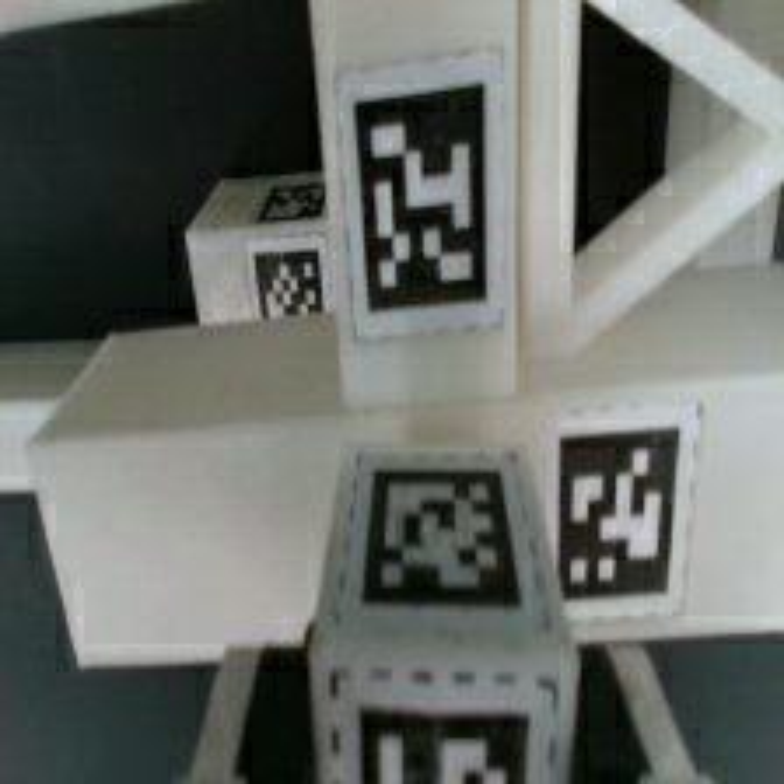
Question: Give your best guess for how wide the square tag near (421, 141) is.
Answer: 1.0 inches

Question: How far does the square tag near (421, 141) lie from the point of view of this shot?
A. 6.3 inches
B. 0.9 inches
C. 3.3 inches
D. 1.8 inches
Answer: C

